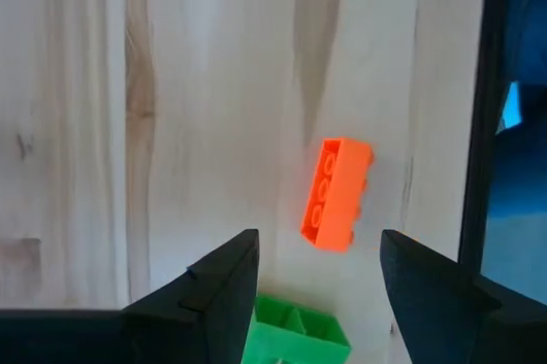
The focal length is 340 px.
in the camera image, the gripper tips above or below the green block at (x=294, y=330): Above
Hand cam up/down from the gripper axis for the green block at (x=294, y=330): Down
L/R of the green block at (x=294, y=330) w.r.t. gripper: Left
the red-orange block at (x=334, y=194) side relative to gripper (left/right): Right
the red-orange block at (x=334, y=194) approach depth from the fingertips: 2.9 inches
